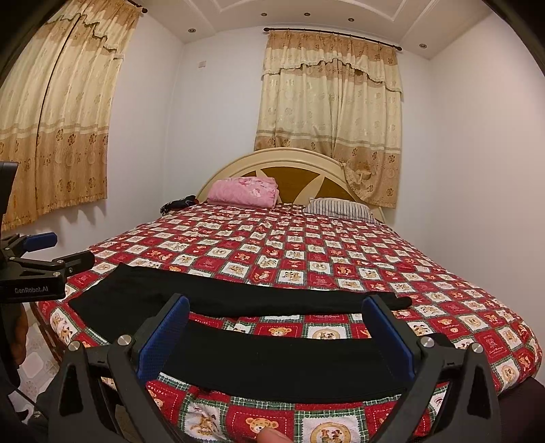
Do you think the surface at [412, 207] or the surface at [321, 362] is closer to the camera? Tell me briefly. Going with the surface at [321, 362].
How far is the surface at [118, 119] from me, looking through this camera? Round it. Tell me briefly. Around 4 ft.
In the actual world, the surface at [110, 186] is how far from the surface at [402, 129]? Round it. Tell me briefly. 9 ft
